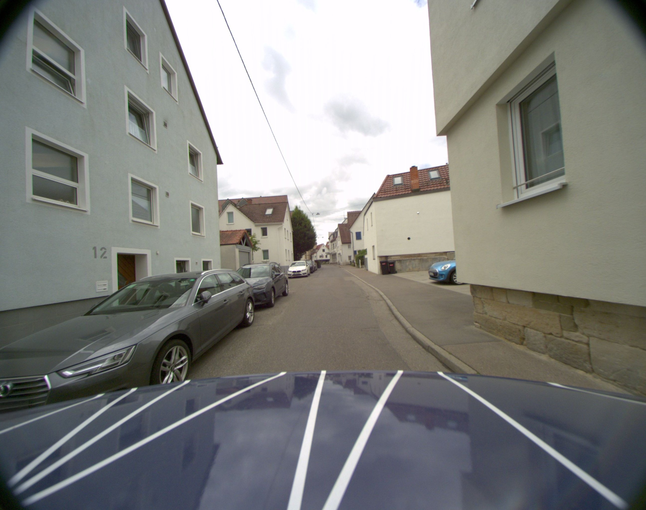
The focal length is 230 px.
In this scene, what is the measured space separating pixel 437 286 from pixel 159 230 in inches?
439

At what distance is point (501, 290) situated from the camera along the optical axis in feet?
10.7

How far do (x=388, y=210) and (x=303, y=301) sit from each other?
11012mm

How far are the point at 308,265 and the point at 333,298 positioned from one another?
1254cm

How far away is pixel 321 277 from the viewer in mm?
20266

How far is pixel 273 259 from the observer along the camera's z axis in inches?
985

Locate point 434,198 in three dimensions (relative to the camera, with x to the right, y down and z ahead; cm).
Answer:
(772, -411, 1584)

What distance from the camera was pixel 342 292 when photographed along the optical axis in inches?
436

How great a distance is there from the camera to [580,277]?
225 cm

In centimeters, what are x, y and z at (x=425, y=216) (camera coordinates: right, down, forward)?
(718, -292, 1607)

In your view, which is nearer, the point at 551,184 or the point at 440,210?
the point at 551,184

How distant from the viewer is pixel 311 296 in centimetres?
991

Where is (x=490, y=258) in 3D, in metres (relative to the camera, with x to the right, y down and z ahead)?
(2.54, 0.01, 3.45)

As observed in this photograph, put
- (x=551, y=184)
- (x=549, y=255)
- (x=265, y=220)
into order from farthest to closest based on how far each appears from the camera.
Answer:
(x=265, y=220), (x=551, y=184), (x=549, y=255)

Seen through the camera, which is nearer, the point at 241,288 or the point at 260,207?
the point at 241,288

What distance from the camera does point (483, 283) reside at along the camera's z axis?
3627 mm

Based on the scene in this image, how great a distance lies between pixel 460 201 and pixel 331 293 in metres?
7.49

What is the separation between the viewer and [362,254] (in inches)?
1268

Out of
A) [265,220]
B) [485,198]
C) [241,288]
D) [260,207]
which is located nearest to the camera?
[485,198]

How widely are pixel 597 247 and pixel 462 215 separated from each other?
2085mm

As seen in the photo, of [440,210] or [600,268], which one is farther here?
[440,210]

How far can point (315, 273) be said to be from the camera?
26.4 meters

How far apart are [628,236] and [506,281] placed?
1.38 m
